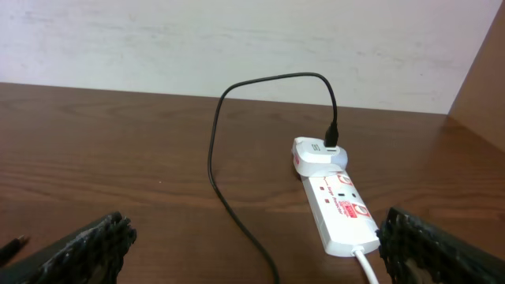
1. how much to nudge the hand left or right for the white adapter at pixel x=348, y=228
10.5 centimetres to the right to line up with the white adapter at pixel x=348, y=228.
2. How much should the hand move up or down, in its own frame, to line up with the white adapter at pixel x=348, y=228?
The TCP, moving up or down in the gripper's own frame to center on the white adapter at pixel x=348, y=228, needs to go 12.9 centimetres down.
